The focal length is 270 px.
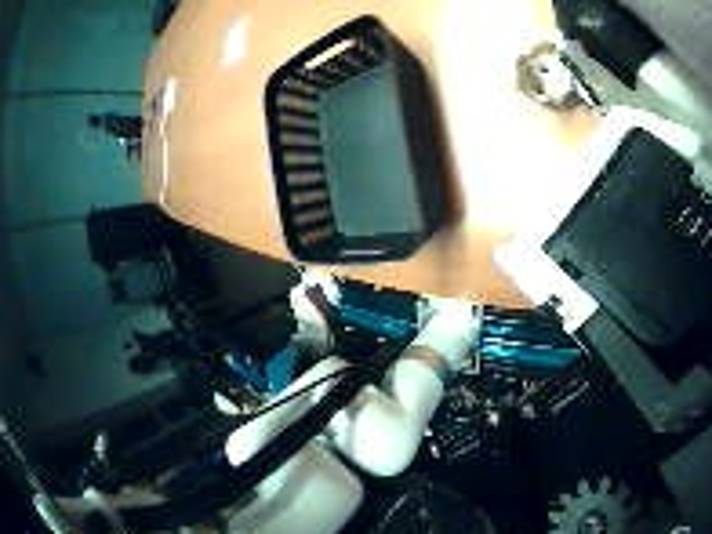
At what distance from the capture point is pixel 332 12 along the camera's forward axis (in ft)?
1.496

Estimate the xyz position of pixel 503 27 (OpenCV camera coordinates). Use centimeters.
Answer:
(21.2, -36.6, 27.0)

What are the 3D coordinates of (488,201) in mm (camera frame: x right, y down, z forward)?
(209, -99, 390)

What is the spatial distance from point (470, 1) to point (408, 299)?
0.601 m

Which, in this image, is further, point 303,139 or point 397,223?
point 303,139

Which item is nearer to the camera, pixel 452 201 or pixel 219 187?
pixel 452 201

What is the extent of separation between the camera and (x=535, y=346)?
451 millimetres

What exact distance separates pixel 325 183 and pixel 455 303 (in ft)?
1.210

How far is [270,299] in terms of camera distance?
60.12 inches

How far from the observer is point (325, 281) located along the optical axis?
1435 millimetres

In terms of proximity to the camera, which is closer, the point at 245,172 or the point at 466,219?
the point at 466,219

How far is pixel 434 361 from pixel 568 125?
1.364 feet

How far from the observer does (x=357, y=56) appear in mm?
389

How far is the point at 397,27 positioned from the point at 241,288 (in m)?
2.890

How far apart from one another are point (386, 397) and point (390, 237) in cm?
26.1

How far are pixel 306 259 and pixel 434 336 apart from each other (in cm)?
26.2

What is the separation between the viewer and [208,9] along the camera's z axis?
32.90 inches

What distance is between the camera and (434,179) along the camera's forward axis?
0.384m

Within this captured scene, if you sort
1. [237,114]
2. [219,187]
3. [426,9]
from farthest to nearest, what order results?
[219,187], [237,114], [426,9]

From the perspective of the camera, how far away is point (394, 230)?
51.8 centimetres

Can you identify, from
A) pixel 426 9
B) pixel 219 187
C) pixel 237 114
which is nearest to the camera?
pixel 426 9

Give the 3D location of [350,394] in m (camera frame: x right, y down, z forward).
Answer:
(-0.012, 0.163, 0.352)

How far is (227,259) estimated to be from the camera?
2.940 meters
